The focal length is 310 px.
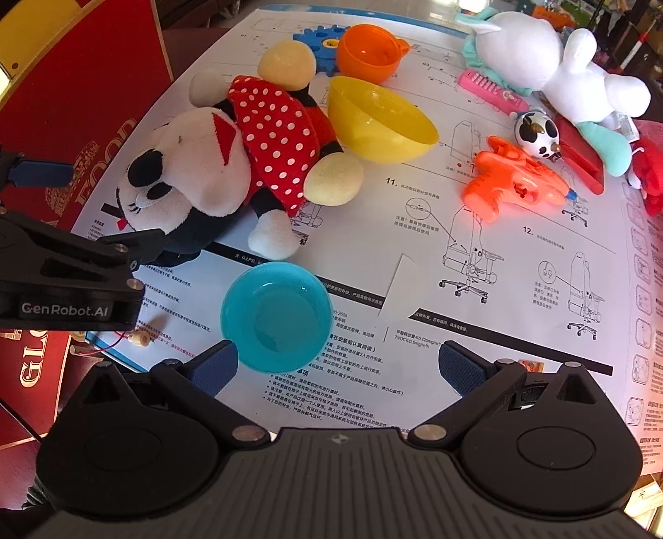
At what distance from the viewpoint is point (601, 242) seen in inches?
9.61

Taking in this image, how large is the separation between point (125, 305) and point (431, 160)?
0.862 feet

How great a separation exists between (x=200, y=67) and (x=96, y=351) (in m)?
0.358

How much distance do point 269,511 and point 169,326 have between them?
0.214 metres

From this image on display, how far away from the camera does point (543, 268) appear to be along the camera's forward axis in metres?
0.232

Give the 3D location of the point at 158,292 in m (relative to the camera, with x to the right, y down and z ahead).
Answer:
(-0.148, 0.018, 0.220)

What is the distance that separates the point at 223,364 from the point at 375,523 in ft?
0.293

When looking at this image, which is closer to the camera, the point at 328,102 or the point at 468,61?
the point at 328,102

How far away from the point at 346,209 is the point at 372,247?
0.127 ft

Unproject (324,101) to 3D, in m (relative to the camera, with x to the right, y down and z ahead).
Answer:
(-0.017, -0.174, 0.290)

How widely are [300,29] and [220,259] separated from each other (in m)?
0.363

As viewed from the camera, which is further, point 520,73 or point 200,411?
point 520,73

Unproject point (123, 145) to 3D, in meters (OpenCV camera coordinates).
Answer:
(-0.250, -0.142, 0.272)

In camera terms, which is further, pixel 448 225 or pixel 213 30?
pixel 213 30

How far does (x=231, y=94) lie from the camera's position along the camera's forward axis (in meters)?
0.181

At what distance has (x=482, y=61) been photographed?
296mm

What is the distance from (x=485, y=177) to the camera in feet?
0.773

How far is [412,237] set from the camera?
0.238 m

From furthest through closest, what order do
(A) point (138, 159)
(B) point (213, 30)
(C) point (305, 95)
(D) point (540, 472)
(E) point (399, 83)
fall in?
(B) point (213, 30) → (E) point (399, 83) → (C) point (305, 95) → (A) point (138, 159) → (D) point (540, 472)

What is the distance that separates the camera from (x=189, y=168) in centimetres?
15.9

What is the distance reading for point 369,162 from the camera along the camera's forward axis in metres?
0.262

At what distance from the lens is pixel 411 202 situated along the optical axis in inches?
9.80

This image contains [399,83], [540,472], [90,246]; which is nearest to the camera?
[540,472]
